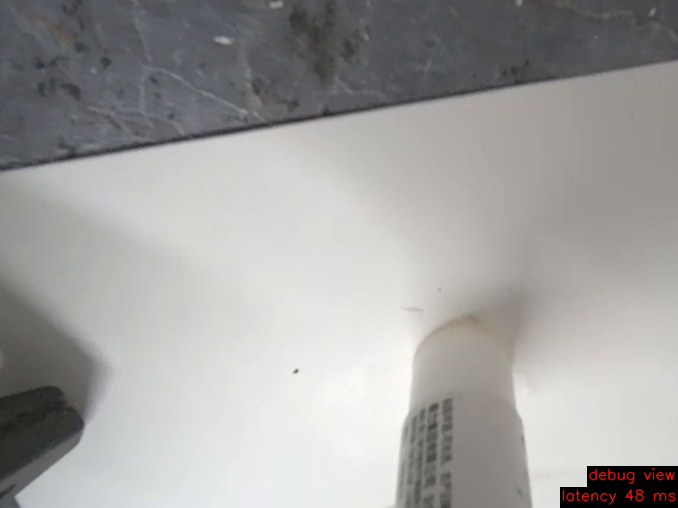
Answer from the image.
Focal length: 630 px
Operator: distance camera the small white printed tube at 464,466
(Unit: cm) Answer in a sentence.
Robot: I'd estimate 10.5 cm.
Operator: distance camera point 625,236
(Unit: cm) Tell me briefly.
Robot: Approximately 13.3 cm.
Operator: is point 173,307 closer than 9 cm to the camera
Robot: no
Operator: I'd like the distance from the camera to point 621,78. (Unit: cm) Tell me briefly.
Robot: Approximately 12.0 cm.
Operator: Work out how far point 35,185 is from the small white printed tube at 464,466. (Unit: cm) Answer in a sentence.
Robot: I get 9.6 cm.
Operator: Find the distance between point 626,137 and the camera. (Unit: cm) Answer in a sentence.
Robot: The depth is 12.4 cm.
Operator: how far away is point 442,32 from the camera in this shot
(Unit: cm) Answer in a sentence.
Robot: The depth is 12.0 cm.
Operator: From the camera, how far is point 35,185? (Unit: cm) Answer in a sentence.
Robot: I'd estimate 13.7 cm.
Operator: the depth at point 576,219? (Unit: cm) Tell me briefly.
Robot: Around 13.2 cm.
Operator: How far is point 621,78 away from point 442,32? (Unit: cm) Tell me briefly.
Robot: 3.7 cm
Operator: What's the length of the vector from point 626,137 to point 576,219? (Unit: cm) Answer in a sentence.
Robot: I get 1.9 cm.
